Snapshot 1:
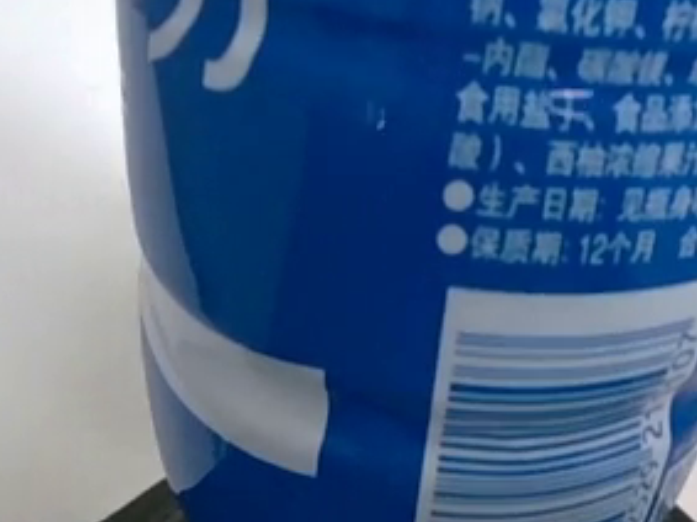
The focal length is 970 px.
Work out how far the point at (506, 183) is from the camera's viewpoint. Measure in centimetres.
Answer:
7.3 cm
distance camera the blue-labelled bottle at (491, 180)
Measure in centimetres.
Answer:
7.3 cm
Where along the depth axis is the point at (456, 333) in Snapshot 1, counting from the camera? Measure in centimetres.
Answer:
7.8 cm
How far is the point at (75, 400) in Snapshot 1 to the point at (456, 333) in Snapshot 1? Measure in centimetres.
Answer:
29.3 cm
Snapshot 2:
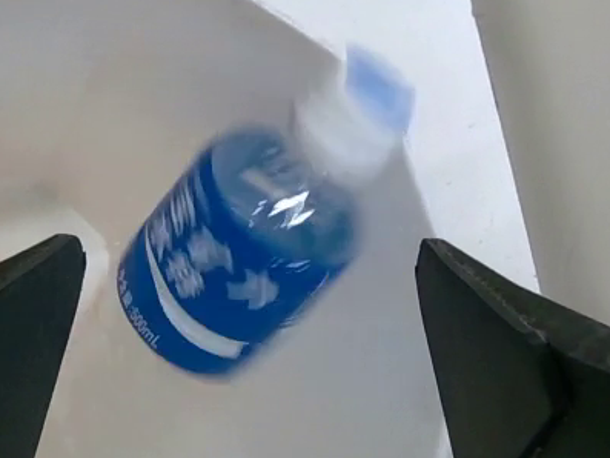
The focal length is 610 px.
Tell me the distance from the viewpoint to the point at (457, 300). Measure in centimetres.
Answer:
12.0 cm
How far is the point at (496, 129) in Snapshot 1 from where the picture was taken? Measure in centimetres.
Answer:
7.1 cm
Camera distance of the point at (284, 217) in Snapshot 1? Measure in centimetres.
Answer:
7.8 cm
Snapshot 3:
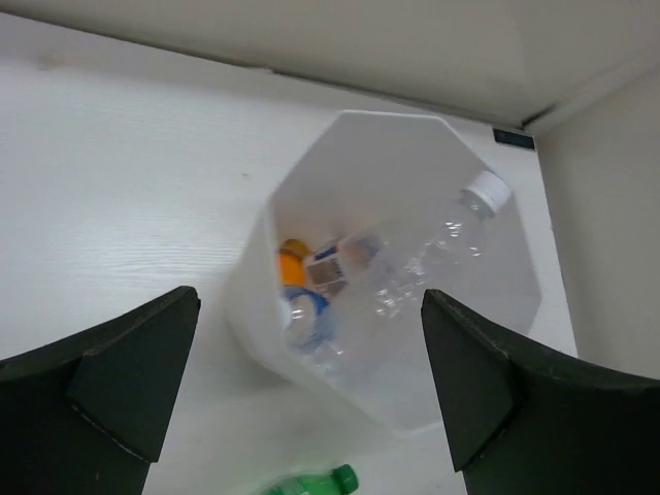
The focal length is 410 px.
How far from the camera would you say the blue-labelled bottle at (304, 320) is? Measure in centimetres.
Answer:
35.9 cm
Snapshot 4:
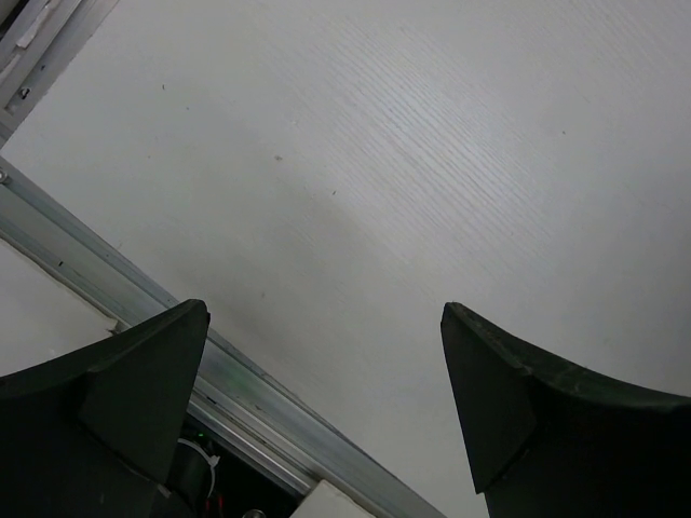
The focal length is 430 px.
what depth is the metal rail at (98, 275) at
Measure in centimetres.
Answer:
32.3 cm
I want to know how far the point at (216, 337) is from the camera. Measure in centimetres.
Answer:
33.2 cm
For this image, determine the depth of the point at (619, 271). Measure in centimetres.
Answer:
33.8 cm
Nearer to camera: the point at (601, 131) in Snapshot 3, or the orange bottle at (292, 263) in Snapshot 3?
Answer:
the orange bottle at (292, 263) in Snapshot 3
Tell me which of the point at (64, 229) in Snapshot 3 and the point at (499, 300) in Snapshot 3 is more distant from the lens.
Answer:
the point at (64, 229) in Snapshot 3
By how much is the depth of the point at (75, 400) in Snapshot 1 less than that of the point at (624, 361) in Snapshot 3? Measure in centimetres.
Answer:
34.9 cm
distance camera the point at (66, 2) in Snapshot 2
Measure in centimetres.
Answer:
41.1 cm
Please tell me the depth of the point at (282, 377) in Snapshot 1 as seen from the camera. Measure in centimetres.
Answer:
8.4 cm
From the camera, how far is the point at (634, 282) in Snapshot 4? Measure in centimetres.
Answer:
33.9 cm
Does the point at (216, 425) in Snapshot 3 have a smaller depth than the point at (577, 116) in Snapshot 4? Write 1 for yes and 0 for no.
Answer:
0
